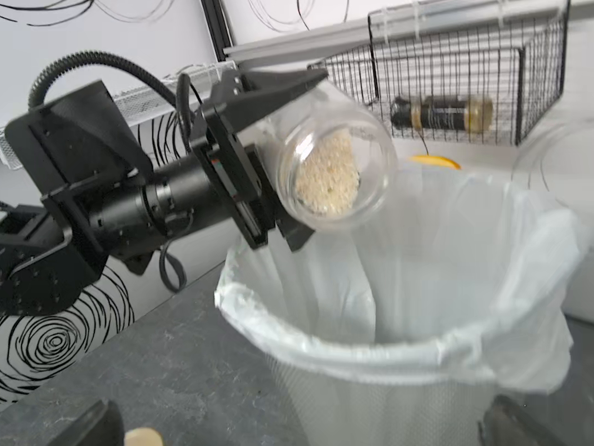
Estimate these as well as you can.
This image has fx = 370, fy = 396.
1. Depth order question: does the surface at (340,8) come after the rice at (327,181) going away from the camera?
Yes
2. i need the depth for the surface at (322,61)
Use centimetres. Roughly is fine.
Roughly 69 cm
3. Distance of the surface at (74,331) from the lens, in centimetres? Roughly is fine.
Roughly 77 cm
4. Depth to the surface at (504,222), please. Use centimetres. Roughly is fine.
Roughly 32 cm
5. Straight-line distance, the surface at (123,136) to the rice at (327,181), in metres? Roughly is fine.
Roughly 0.15 m
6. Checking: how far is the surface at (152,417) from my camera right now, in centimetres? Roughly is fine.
Roughly 57 cm
